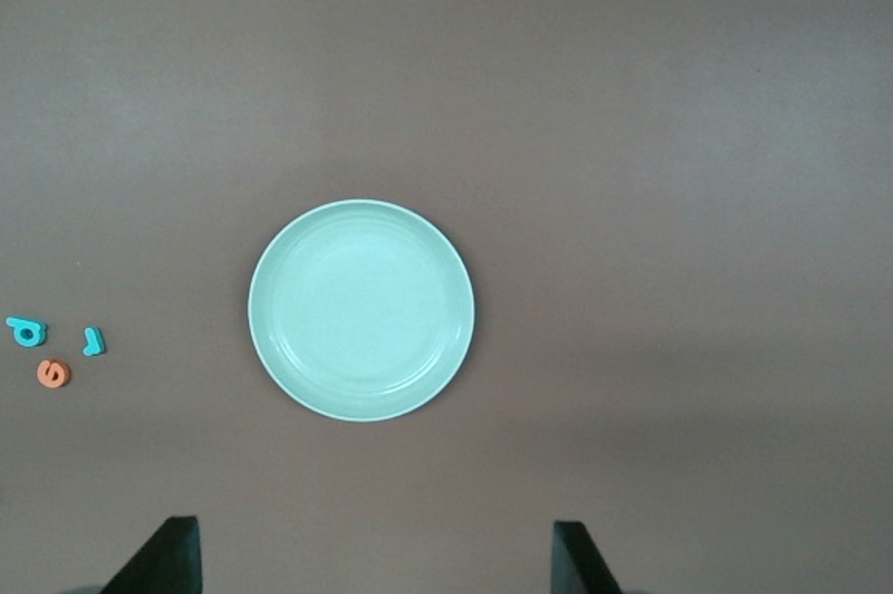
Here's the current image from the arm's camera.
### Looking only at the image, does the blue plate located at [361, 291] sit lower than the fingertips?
no

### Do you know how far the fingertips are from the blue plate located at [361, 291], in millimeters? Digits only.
394

